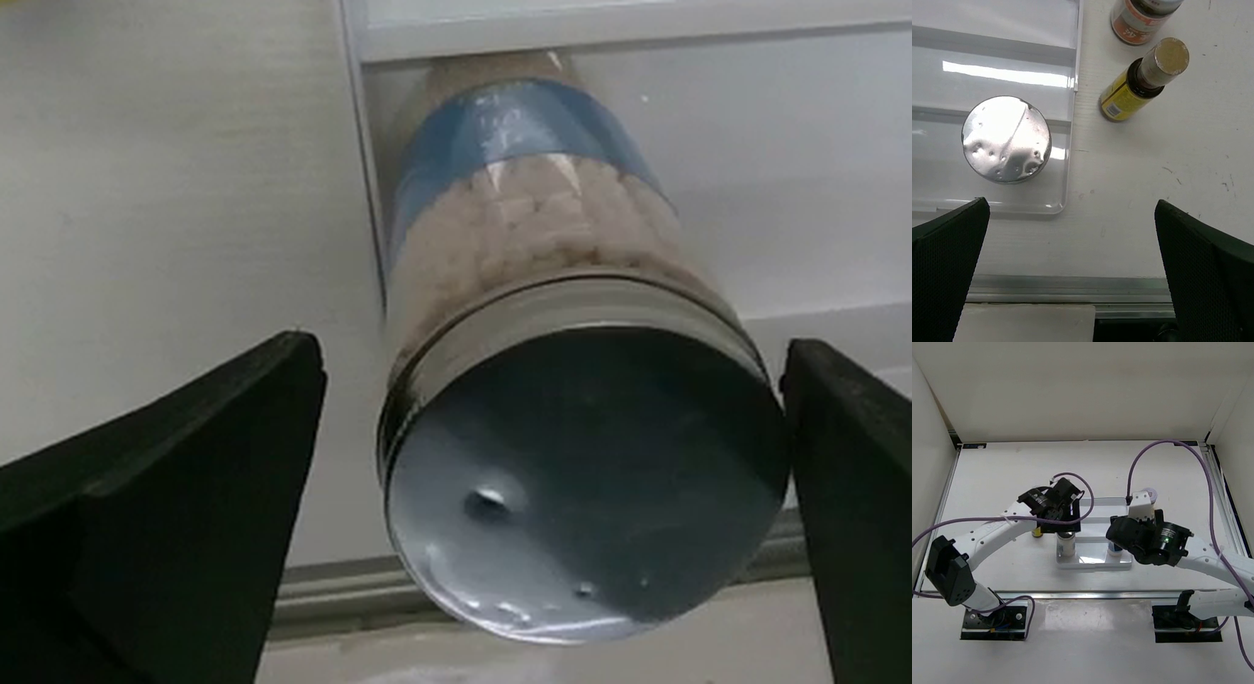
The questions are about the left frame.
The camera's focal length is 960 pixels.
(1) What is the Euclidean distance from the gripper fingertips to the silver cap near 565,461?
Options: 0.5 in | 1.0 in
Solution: 1.0 in
